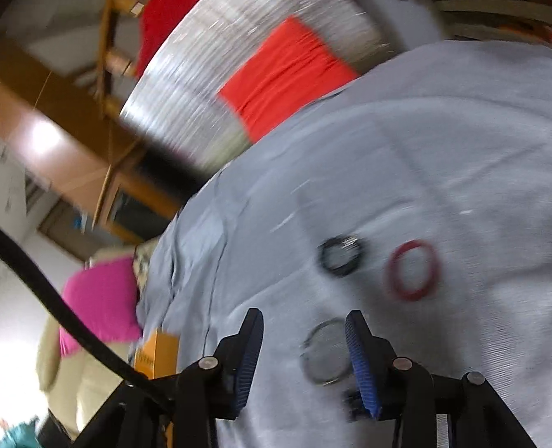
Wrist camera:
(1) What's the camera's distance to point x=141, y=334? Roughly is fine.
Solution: Depth: 70 centimetres.
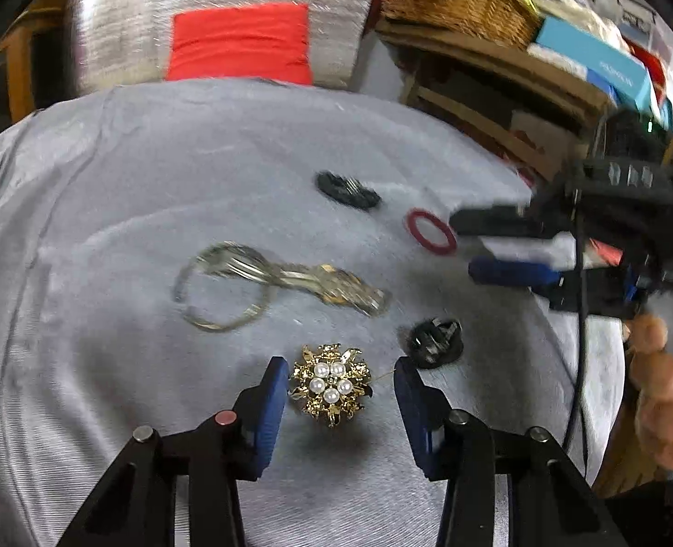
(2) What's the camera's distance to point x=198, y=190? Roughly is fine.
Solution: Depth: 23 centimetres.
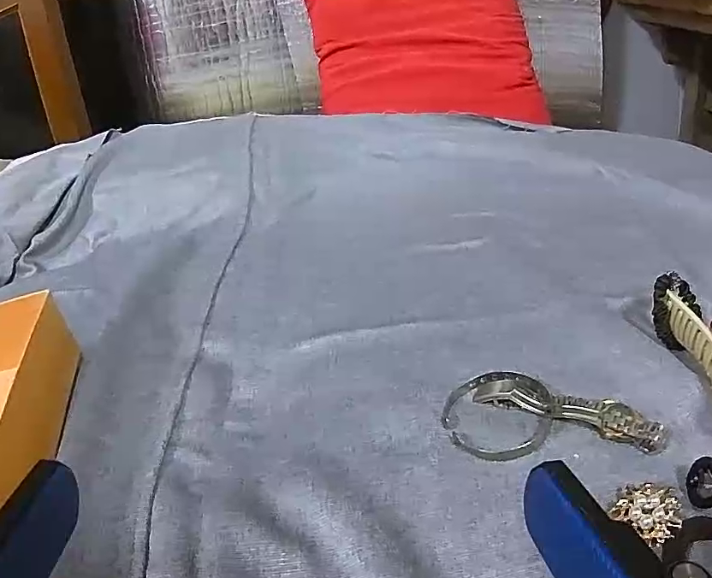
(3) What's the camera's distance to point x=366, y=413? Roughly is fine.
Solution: Depth: 31 centimetres.
